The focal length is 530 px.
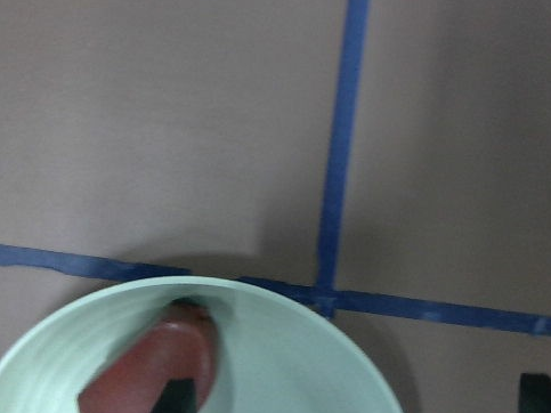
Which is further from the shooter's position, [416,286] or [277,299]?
[416,286]

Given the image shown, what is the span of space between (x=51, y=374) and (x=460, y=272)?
0.20 m

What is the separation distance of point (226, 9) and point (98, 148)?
84 millimetres

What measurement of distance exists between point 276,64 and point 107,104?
0.254 feet

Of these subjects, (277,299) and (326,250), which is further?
(326,250)

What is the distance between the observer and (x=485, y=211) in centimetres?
24.4

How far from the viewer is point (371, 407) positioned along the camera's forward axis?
0.24 m

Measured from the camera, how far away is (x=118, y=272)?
0.25 meters

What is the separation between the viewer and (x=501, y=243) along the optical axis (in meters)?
0.24

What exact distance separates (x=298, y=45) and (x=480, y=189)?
0.353 ft

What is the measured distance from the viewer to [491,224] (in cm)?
24.4

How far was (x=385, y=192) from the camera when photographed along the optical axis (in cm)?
24.3

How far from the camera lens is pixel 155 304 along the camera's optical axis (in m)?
0.24

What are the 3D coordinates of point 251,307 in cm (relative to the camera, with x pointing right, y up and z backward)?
(-1.1, -4.5, -23.9)

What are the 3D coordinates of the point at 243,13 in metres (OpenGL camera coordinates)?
(-0.014, 0.085, -0.234)

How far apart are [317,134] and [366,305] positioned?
8.5cm

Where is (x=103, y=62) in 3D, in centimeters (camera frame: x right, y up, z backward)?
(-7.6, 6.4, -23.9)

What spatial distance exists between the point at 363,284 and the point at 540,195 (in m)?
0.09

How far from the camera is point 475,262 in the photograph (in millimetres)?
247

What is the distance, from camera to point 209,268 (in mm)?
250
